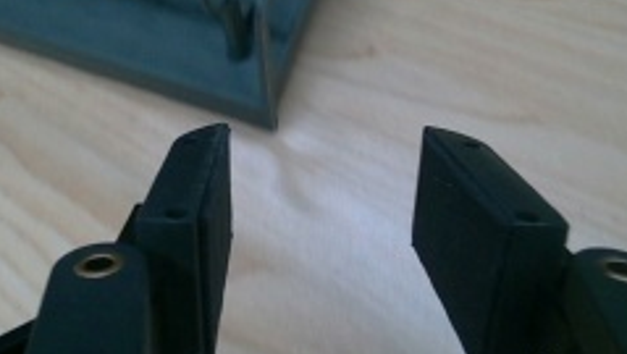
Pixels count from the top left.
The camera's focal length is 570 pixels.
Of the basket seen at (77, 24) and the spot at pixel (539, 292), the lower depth value goes to the spot at pixel (539, 292).
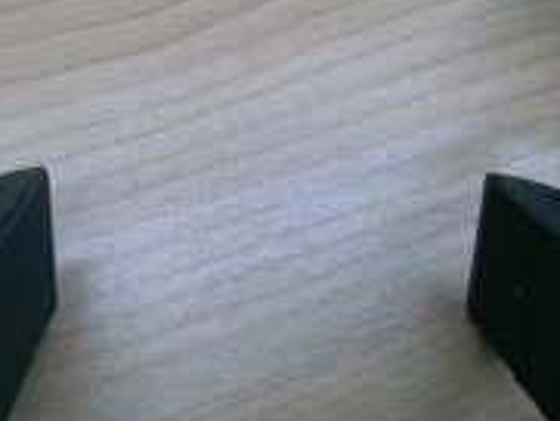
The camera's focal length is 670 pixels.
Of the spot at pixel (116, 283) and the spot at pixel (542, 295), the lower depth value goes to the spot at pixel (542, 295).
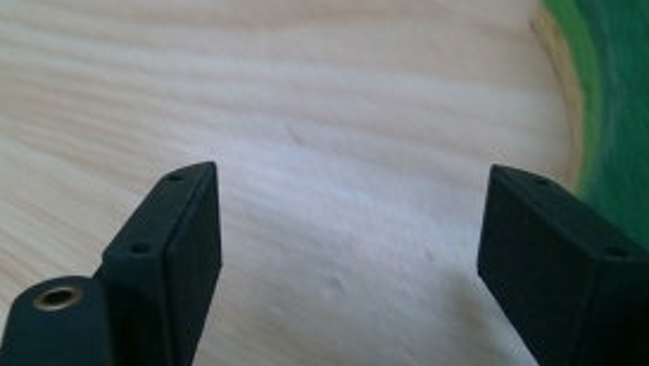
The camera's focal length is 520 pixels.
Of the spot at pixel (172, 243) and the spot at pixel (605, 91), the lower depth value goes to the spot at pixel (172, 243).
